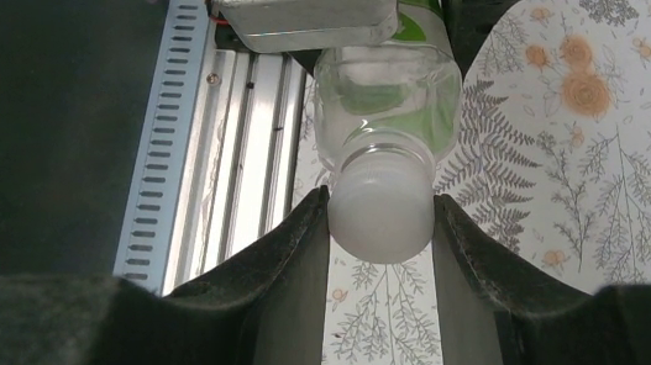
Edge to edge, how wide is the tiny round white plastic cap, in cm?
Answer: 2.9 cm
